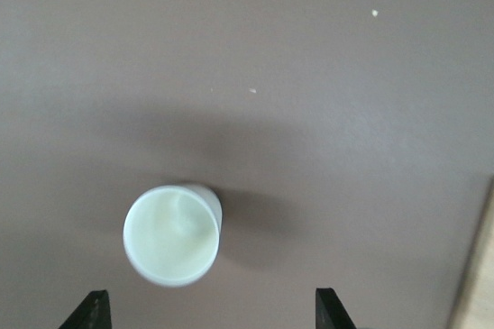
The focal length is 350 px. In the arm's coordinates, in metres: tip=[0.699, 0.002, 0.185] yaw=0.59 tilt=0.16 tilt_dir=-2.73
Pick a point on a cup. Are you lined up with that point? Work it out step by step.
Cup: at (182, 229)
Where the gripper would land: (251, 213)
Gap right in the image ~ -0.065 m
Gap up in the image ~ -0.014 m
Image right, in the arm's axes = (cos(yaw), sin(yaw)) = (cos(0.59), sin(0.59)) = (0.831, 0.556)
Image up, in the arm's axes = (-sin(yaw), cos(yaw)) = (-0.556, 0.831)
Move = gap right * image right + gap up * image up = -0.065 * (0.831, 0.556) + (-0.014) * (-0.556, 0.831) = (-0.046, -0.048) m
Goal = tip + move = (0.699, 0.002) + (-0.046, -0.048) = (0.653, -0.046) m
Length of the move = sqrt((-0.046)**2 + (-0.048)**2) = 0.066 m
Lined up (within 0.02 m)? 0.066 >= 0.02, so no
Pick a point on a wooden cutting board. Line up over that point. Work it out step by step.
Wooden cutting board: at (487, 318)
Where the gripper would land: (251, 213)
Gap right in the image ~ 0.208 m
Gap up in the image ~ -0.086 m
Image right, in the arm's axes = (cos(yaw), sin(yaw)) = (cos(0.59), sin(0.59)) = (0.831, 0.556)
Image up, in the arm's axes = (-sin(yaw), cos(yaw)) = (-0.556, 0.831)
Move = gap right * image right + gap up * image up = 0.208 * (0.831, 0.556) + (-0.086) * (-0.556, 0.831) = (0.221, 0.044) m
Goal = tip + move = (0.699, 0.002) + (0.221, 0.044) = (0.920, 0.046) m
Length of the move = sqrt(0.221**2 + 0.044**2) = 0.225 m
Lined up already (within 0.02 m)? 0.225 >= 0.02, so no
